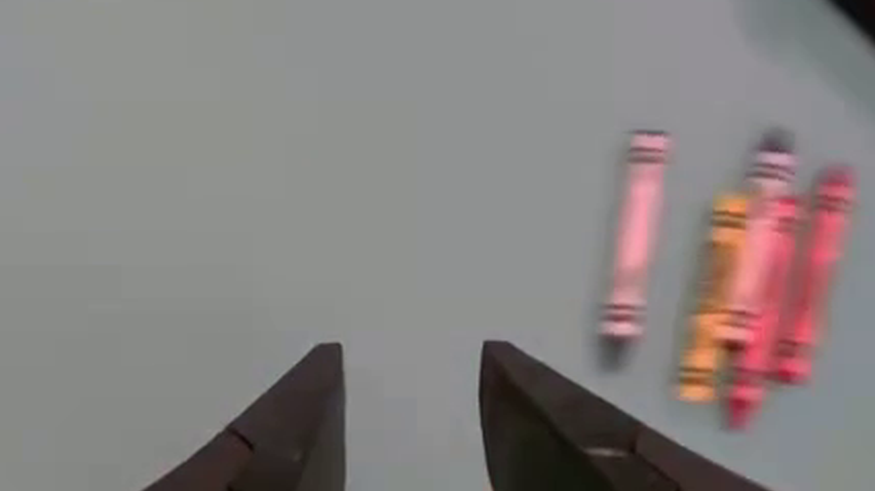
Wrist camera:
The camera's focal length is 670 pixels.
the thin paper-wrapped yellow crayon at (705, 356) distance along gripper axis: 11.4 centimetres.
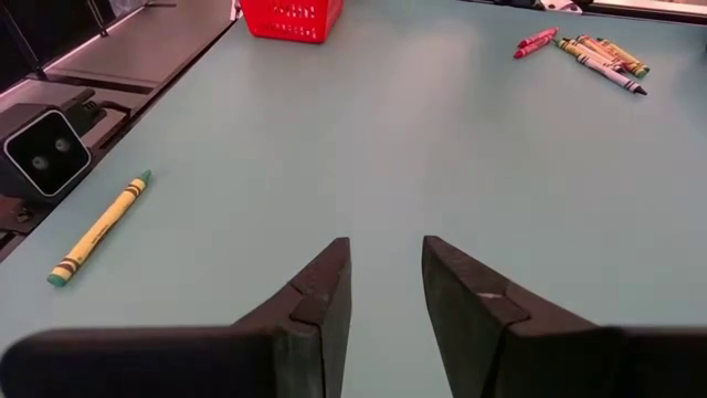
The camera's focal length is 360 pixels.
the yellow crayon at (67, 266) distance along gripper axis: 7.2 centimetres.
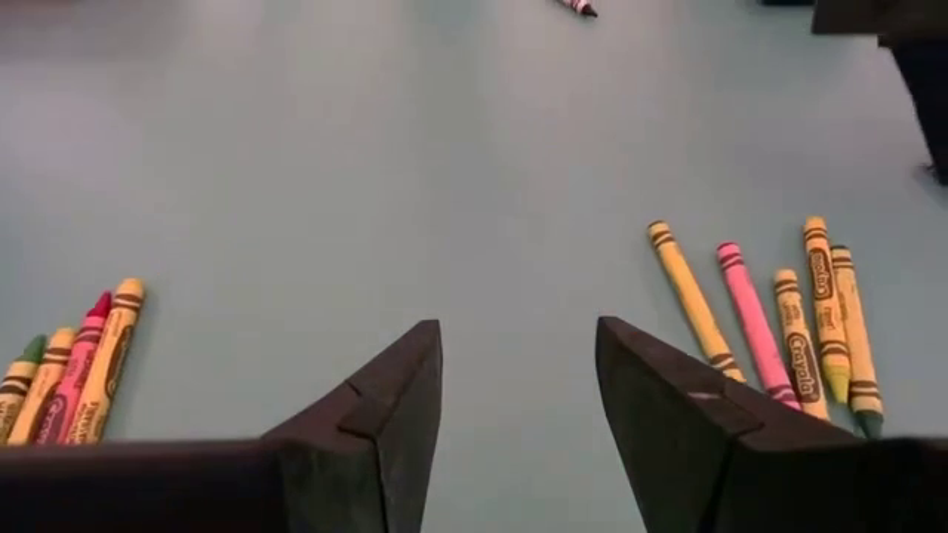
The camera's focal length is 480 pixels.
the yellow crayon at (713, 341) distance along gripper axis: 6.7 centimetres.
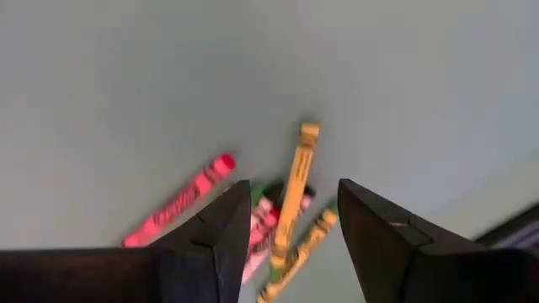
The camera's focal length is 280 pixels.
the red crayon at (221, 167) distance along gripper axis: 2.3 centimetres.
